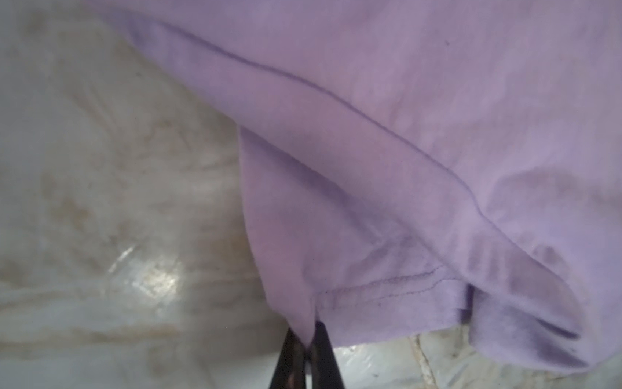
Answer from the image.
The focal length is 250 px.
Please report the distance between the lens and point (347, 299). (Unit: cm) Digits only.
9.9
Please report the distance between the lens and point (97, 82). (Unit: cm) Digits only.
7.1
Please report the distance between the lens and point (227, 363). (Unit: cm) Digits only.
9.2
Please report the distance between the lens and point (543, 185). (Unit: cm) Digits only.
10.0
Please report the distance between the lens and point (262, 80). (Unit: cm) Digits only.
7.8
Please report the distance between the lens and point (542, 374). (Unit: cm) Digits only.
13.9
